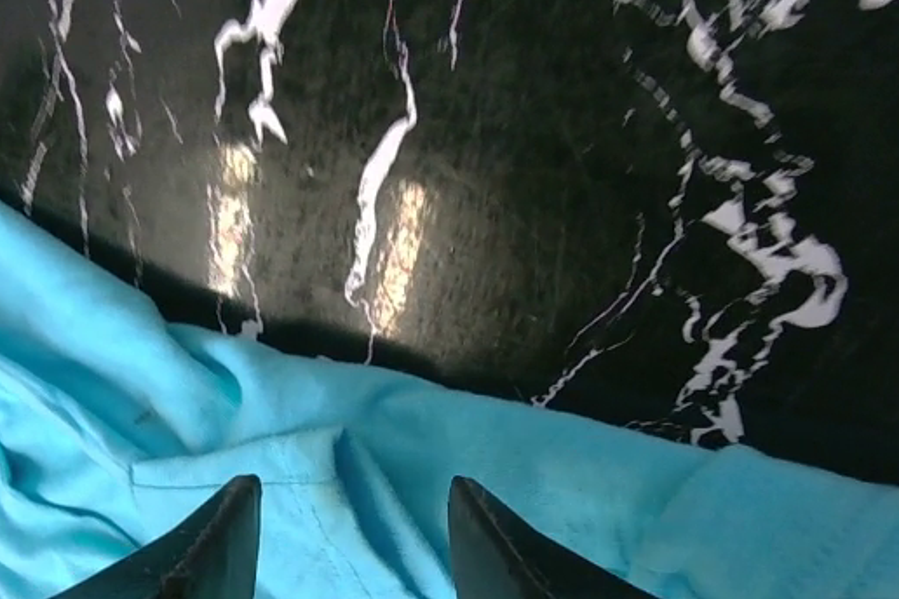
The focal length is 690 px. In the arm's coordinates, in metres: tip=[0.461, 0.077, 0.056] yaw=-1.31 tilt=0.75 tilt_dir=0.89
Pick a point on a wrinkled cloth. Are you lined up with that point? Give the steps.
Wrinkled cloth: at (354, 552)
Going straight down, the gripper lands at: (398, 456)
Gap right in the image ~ -0.005 m
Gap up in the image ~ -0.022 m
Image right, in the arm's axes = (cos(yaw), sin(yaw)) = (cos(-1.31), sin(-1.31)) = (0.258, -0.966)
Image up, in the arm's axes = (-sin(yaw), cos(yaw)) = (0.966, 0.258)
Move = gap right * image right + gap up * image up = -0.005 * (0.258, -0.966) + (-0.022) * (0.966, 0.258) = (-0.023, -0.001) m
New position = tip + move = (0.461, 0.077) + (-0.023, -0.001) = (0.438, 0.076) m
Distance to move = sqrt((-0.023)**2 + (-0.001)**2) = 0.023 m
Lined up (within 0.02 m)? 0.023 >= 0.02, so no
